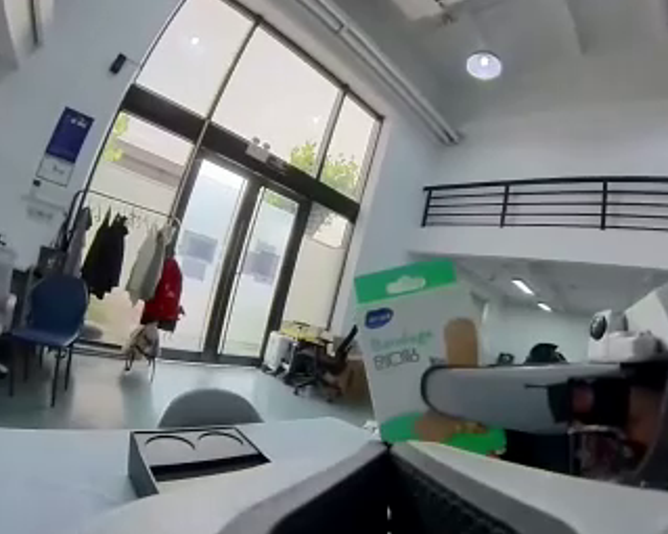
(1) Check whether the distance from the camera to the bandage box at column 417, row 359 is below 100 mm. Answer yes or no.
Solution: No
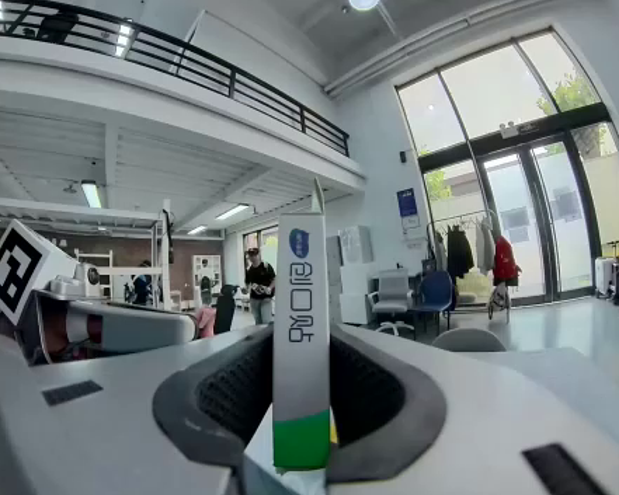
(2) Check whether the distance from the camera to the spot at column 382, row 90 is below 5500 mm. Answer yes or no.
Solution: Yes
